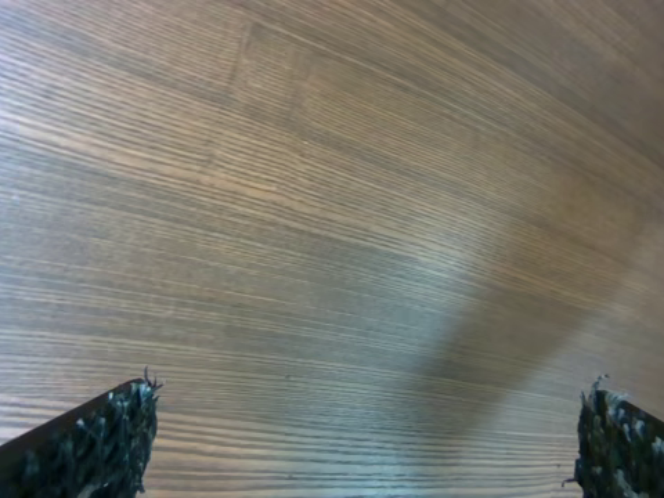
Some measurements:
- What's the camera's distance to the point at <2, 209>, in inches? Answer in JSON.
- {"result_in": 8.7}
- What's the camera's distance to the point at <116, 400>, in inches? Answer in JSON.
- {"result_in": 3.4}
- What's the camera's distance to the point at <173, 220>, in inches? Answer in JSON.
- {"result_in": 9.8}
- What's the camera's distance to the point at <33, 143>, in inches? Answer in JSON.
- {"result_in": 8.8}
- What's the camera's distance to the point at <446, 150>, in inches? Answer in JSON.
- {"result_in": 12.1}
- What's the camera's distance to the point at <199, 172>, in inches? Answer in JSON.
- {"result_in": 9.9}
